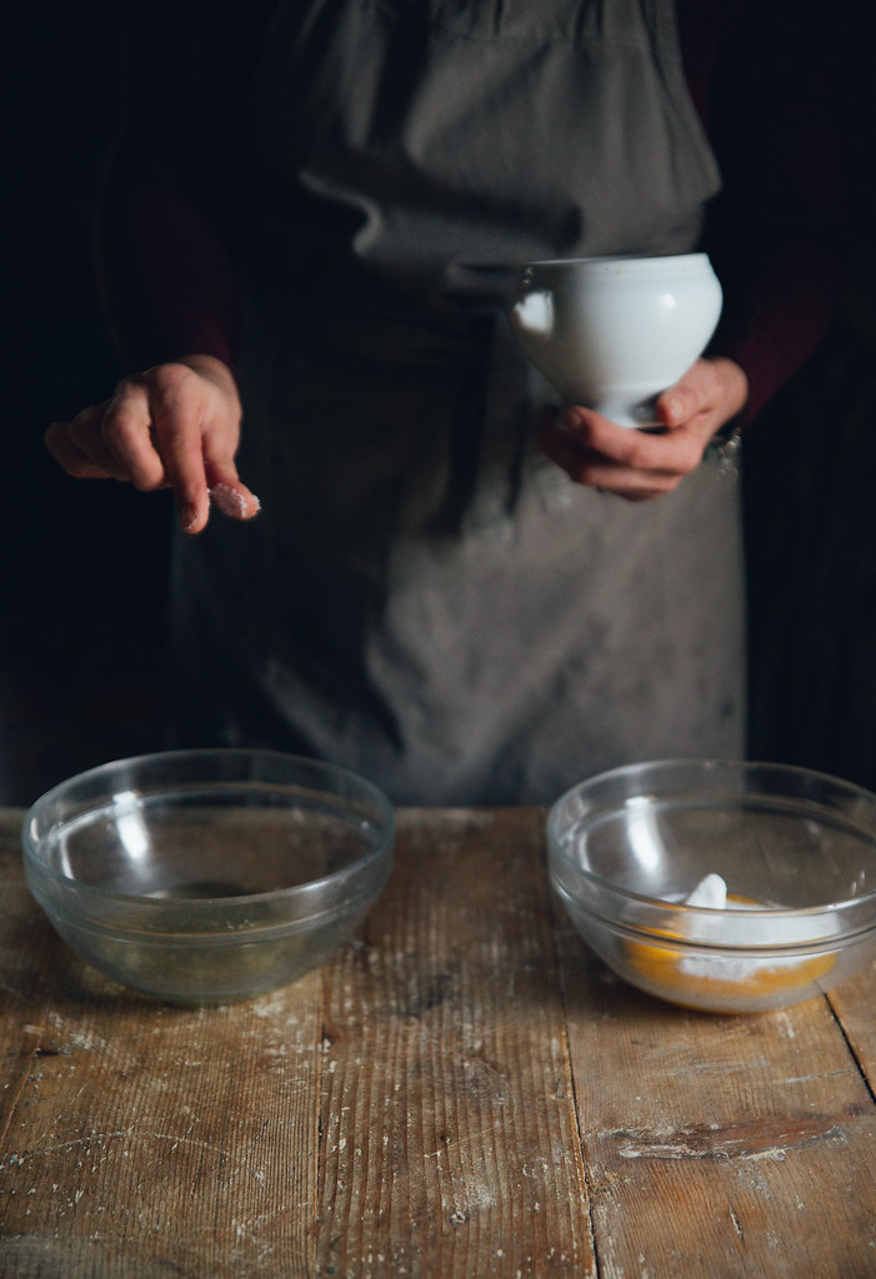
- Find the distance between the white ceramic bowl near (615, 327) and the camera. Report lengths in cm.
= 95.2
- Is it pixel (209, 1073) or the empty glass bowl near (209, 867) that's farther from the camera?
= empty glass bowl near (209, 867)
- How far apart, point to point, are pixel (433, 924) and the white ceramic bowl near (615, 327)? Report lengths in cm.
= 35.8
